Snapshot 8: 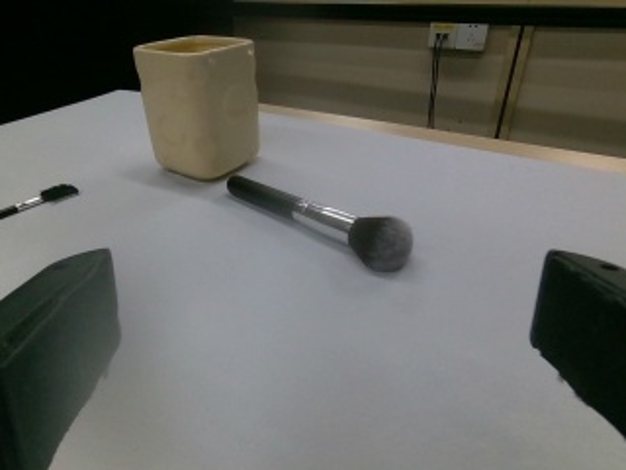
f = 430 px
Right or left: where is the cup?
Left.
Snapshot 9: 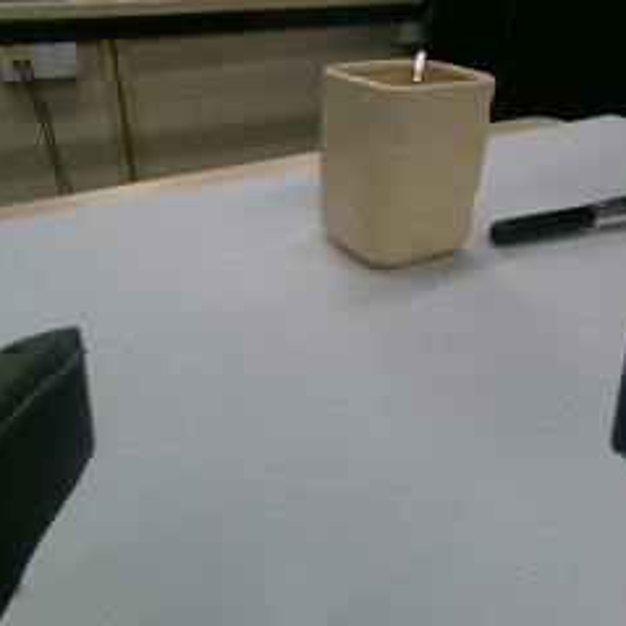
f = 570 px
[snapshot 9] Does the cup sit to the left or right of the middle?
Right.
